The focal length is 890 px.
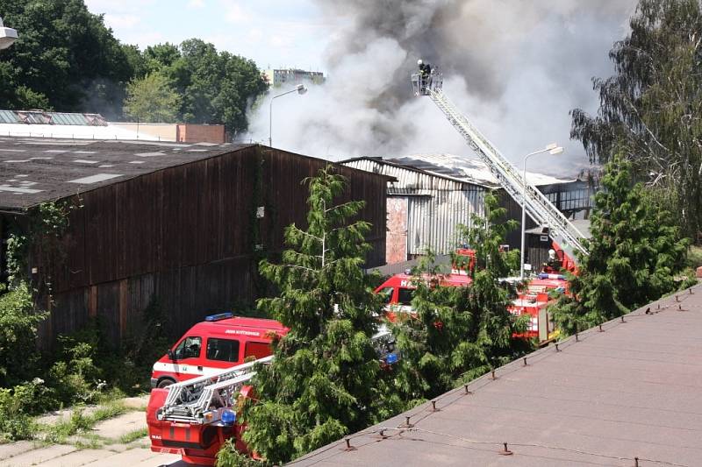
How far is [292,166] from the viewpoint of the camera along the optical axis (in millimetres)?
28484

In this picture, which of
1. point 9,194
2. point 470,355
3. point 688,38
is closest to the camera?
point 470,355

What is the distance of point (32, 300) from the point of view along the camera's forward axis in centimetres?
1845

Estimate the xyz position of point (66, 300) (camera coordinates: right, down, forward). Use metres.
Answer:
(-6.19, 1.47, 19.42)

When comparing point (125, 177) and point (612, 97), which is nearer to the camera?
point (125, 177)

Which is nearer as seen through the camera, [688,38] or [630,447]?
[630,447]

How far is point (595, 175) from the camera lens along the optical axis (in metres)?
44.9

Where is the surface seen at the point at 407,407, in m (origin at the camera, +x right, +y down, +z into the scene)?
(0.80, 2.47, 12.65)

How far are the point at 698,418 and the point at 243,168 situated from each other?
18.7 meters

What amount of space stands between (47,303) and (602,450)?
45.7 ft

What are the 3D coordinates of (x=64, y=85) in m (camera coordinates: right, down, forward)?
(-23.88, -12.36, 74.44)

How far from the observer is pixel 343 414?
11391mm

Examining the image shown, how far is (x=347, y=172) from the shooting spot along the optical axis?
3172cm

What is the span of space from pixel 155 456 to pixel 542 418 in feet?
28.0

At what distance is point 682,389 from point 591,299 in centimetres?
974

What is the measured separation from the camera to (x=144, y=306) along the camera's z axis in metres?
21.9

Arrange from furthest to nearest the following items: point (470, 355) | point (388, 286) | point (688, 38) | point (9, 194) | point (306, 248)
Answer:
point (688, 38) → point (388, 286) → point (9, 194) → point (470, 355) → point (306, 248)

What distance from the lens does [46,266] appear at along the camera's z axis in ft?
61.3

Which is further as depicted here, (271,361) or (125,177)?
(125,177)

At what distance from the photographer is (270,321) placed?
1855cm

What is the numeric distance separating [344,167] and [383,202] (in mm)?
3825

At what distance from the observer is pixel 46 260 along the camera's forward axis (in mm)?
18703

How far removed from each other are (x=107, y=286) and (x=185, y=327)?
3.53 metres
